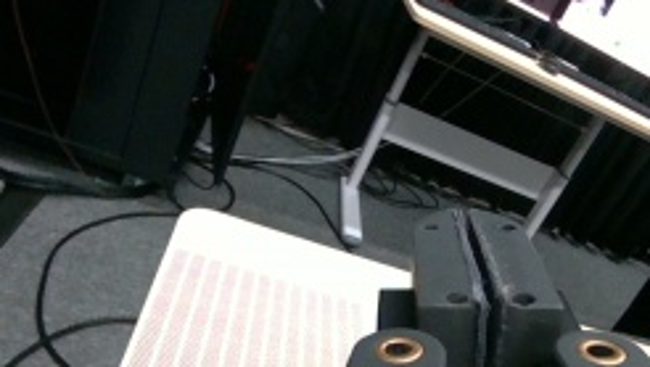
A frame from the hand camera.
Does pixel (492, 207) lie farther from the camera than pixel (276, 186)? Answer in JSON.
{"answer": true}
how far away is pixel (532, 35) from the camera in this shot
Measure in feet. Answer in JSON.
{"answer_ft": 6.6}
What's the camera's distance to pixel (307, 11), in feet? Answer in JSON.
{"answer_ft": 7.3}
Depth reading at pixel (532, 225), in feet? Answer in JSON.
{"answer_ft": 7.2}
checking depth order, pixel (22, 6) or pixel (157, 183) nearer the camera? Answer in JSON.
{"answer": "pixel (22, 6)"}
